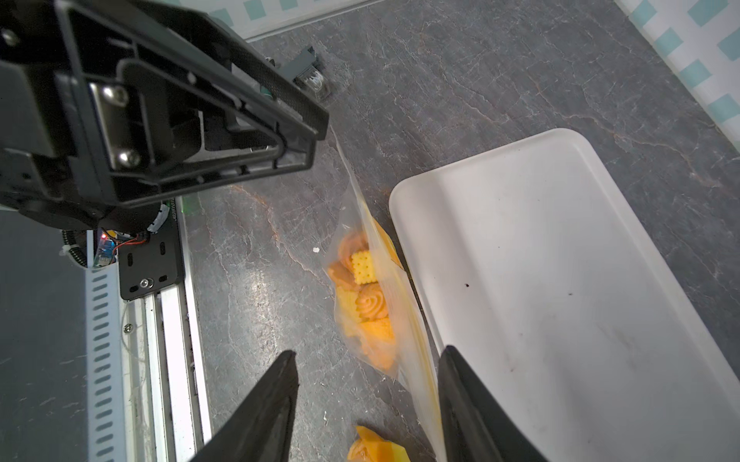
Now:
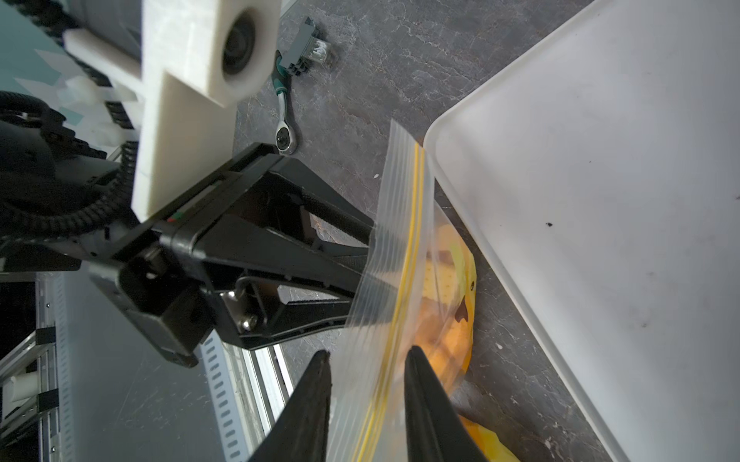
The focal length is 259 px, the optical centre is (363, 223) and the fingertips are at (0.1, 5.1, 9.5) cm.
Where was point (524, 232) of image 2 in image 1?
[449, 286]
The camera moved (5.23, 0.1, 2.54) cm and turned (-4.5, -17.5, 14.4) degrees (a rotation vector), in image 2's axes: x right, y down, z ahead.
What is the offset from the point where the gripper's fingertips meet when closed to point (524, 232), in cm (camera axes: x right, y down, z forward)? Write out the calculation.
In image 1: (449, 286)
Lens distortion: small
With the camera's turn undone = (449, 286) rotated by (4.5, 17.5, -14.4) degrees = (561, 236)
Shift in x = 561 - 524 = 37 px
Pixels from centre = 561 - 363 = 198 px
Depth = (focal length * move right - pixels from centre * move ahead) / shift = (259 * 5.23 - 198 * 2.54) / 37 = (1354.57 - 502.92) / 37 = 851.65 / 37 = 23.0 cm
Right of the camera = (x - centre x) * depth / focal length = (524 - 363) * 23.0 / 259 = 14.3 cm
Down from the camera = (y - centre y) * depth / focal length = (232 - 223) * 23.0 / 259 = 0.8 cm
Offset = (right, down, depth) - fingertips = (14.3, 0.8, 23.0) - (0.1, 5.1, 9.5) = (14.2, -4.3, 13.5) cm
Would closing now pinch that exact spot? no
